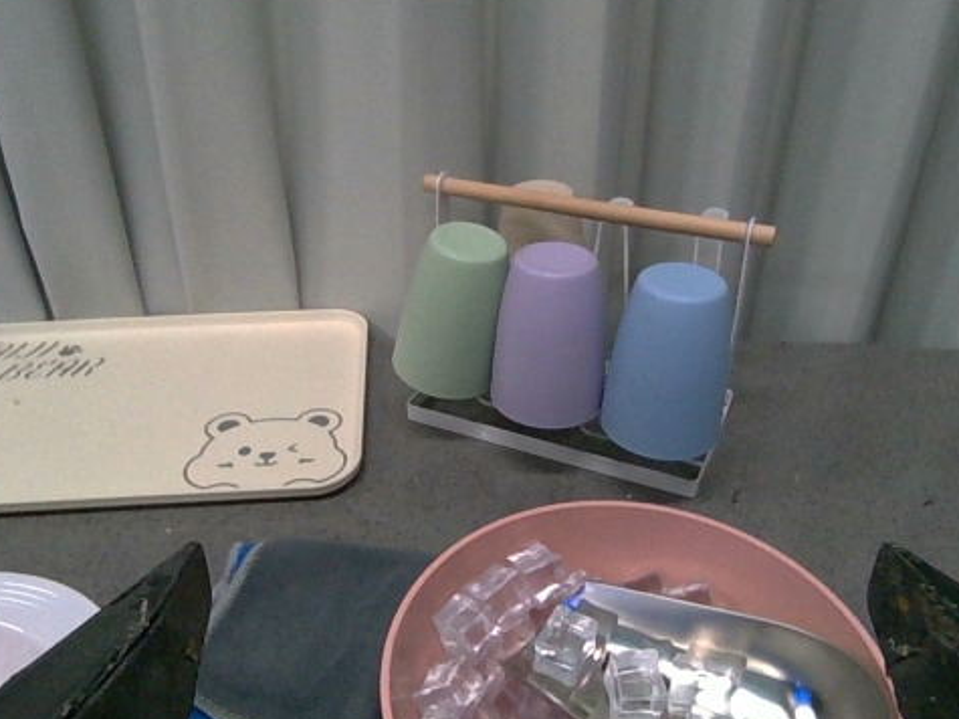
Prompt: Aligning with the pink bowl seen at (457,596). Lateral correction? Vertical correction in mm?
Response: 9 millimetres to the left, then 200 millimetres down

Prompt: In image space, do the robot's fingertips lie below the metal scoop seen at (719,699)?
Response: no

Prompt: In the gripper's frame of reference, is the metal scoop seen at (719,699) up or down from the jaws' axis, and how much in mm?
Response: 194 millimetres down

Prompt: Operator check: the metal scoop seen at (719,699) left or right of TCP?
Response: right

